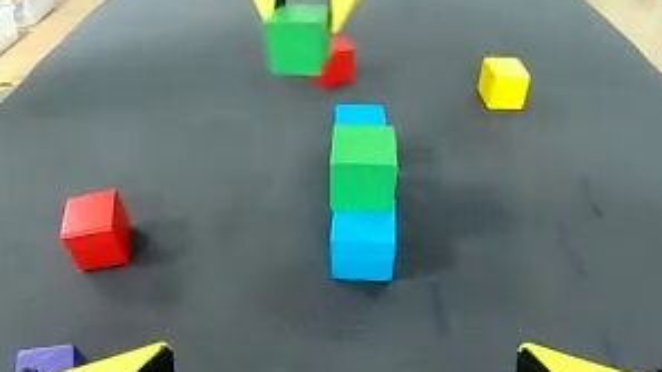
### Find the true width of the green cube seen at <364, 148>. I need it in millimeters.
29 mm

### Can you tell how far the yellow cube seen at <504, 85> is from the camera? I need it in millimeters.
343 mm

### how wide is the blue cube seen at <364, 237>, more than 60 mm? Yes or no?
no

